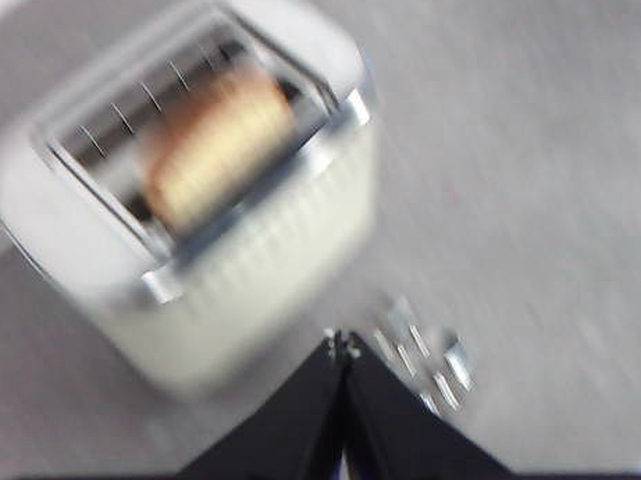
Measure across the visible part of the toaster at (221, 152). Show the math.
Real size ~ 25.9 cm
Opposite edges: (72, 302), (343, 31)
Size in the image = sqrt((343 - 72)**2 + (302 - 31)**2) = 383 px
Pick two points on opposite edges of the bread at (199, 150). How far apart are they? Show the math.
Real size ~ 10.5 cm
Opposite edges: (146, 199), (276, 81)
Size in the image = sqrt((276 - 146)**2 + (199 - 81)**2) = 176 px
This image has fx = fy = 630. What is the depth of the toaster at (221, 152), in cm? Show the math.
Depth = focal length * real size / size in the image = 630 * 25.9 / 383 = 42.6 cm
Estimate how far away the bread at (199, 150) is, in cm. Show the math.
Depth = focal length * real size / size in the image = 630 * 10.5 / 176 = 37.6 cm
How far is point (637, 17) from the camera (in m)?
0.71
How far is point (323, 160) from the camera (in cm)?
42.0
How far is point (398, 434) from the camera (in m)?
0.09
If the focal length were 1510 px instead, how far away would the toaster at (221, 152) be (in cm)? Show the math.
Depth = focal length * real size / size in the image = 1510 * 25.9 / 383 = 102.1 cm
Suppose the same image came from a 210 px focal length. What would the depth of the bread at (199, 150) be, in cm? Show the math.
Depth = focal length * real size / size in the image = 210 * 10.5 / 176 = 12.5 cm
